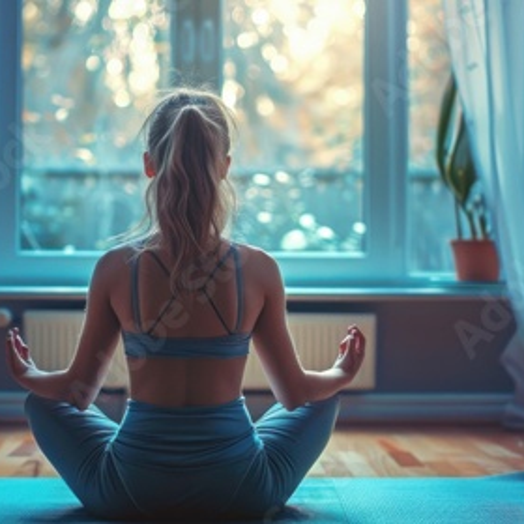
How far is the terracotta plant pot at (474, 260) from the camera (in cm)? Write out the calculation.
Edge pixels: (454, 260), (498, 260)
Physical size ≈ 14.6 cm
Size in the image = 498 - 454 = 44 px
Focal length ≈ 980 px
Depth = focal length × physical size / size in the image = 980 × 14.6 / 44 = 325.2 cm
